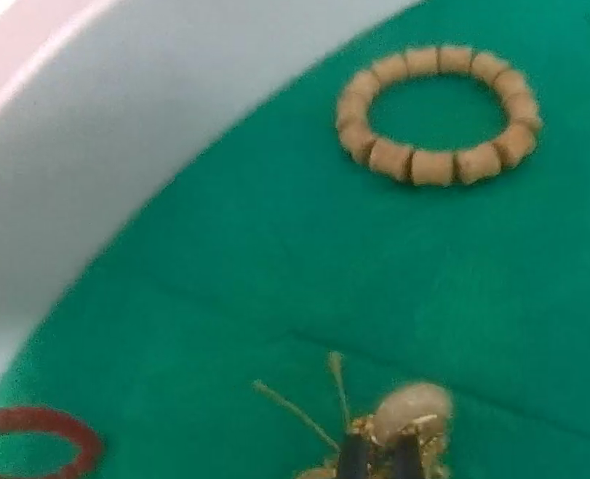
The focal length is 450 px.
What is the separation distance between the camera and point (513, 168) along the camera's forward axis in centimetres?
16.5

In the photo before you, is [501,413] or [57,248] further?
[57,248]

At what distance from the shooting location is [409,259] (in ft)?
0.529

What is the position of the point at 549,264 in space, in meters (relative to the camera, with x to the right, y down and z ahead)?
(0.090, 0.006, 0.141)

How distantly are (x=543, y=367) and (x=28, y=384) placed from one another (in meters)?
0.248

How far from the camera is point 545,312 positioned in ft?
0.439

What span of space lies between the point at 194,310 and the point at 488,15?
0.221 m

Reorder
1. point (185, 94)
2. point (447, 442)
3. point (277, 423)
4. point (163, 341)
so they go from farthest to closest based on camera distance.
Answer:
1. point (185, 94)
2. point (163, 341)
3. point (277, 423)
4. point (447, 442)

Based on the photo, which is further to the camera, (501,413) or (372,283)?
(372,283)

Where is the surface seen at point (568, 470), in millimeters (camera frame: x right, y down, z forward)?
(84, 70, 106)

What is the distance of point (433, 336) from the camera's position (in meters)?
0.144

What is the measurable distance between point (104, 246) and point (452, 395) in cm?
18.8

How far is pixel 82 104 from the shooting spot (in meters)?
0.174

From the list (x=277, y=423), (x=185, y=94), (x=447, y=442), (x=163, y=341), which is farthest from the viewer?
(x=185, y=94)

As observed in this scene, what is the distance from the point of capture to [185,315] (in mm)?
185

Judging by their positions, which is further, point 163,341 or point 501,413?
point 163,341

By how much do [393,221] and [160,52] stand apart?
127 mm

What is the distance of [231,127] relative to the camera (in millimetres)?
233

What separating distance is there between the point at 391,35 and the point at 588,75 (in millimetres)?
108

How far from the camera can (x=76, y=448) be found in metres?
0.176

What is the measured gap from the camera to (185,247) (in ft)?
0.667

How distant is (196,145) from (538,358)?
0.616 feet

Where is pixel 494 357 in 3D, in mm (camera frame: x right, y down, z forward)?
(66, 38, 133)
